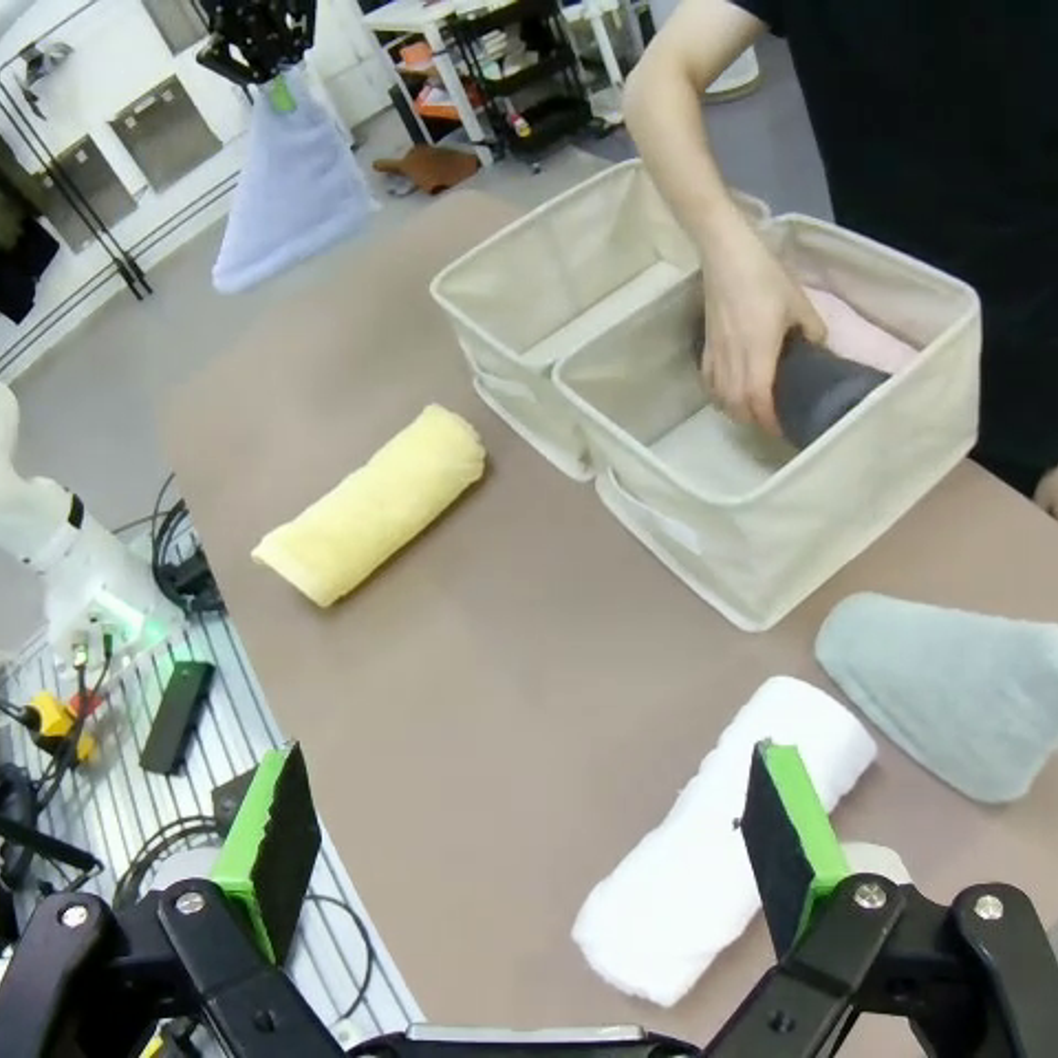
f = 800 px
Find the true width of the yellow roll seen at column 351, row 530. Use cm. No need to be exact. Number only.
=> 8
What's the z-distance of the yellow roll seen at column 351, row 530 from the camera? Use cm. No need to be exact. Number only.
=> 70
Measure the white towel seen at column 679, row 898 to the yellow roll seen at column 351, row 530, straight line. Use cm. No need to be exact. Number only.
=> 43
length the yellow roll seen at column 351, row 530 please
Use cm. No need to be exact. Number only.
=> 21
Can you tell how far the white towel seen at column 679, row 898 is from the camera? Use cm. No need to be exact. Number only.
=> 42
